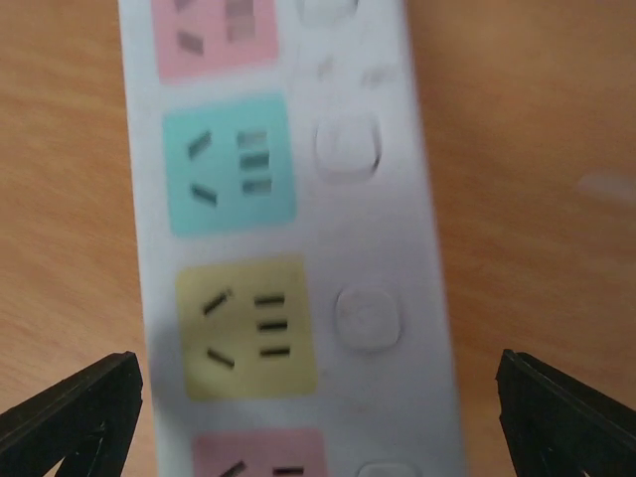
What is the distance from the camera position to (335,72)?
0.323 ft

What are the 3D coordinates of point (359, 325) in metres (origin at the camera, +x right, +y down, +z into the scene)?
(0.011, 0.021, 0.093)

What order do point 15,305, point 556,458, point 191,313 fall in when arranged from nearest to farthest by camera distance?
point 556,458 < point 191,313 < point 15,305

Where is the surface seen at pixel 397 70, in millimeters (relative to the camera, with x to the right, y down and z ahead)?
(20, -41, 97)

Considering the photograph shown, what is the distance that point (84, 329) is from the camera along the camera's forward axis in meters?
0.138

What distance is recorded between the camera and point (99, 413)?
0.256 ft

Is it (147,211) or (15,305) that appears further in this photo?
(15,305)

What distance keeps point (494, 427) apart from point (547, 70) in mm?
111

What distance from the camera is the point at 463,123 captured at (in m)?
0.123

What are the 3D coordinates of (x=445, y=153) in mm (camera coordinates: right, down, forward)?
(41, -26, 123)

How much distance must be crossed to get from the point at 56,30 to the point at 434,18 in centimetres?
13.9

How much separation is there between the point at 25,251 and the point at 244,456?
4.48 inches

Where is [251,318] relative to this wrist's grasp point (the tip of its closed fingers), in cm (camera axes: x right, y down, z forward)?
(-1.6, -1.3, 0.1)

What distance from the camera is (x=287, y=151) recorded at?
0.098 meters

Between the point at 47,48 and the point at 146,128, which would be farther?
the point at 47,48

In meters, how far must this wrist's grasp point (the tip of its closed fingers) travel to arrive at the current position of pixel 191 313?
0.035

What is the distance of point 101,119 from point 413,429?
0.143m

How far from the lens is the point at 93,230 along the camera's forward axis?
0.140 metres

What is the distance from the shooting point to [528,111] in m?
0.120

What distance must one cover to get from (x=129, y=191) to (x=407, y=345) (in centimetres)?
10.8

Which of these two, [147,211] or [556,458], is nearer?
[556,458]

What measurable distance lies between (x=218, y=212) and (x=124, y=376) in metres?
0.044

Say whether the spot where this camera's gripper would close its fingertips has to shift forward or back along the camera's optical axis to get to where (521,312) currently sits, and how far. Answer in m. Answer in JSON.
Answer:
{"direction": "forward", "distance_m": 0.022}

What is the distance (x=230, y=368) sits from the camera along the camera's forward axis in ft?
0.316

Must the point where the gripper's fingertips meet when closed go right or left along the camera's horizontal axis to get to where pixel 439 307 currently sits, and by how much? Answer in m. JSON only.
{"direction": "right", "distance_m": 0.029}

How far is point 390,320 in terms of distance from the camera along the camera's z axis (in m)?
0.093

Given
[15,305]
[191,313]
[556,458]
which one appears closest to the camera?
[556,458]
